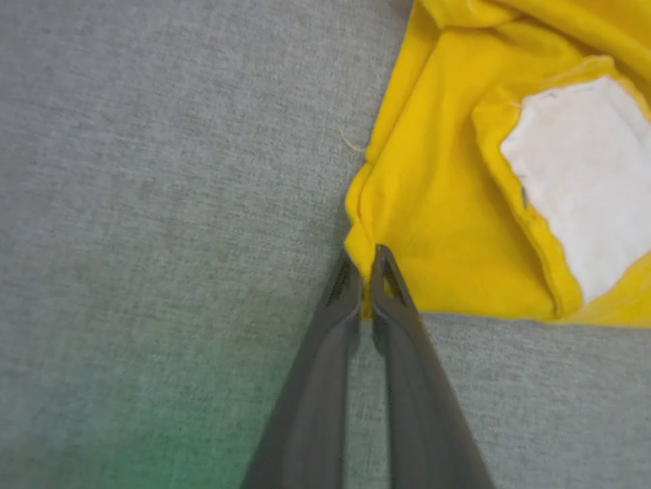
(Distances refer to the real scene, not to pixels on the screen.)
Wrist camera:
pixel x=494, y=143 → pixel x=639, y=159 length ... 2.1 in.
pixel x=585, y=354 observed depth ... 3.9 in.
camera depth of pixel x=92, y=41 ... 3.8 in.
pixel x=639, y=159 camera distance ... 3.8 in.
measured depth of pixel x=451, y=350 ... 3.7 in.
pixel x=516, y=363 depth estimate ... 3.8 in.
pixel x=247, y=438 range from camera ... 3.4 in.
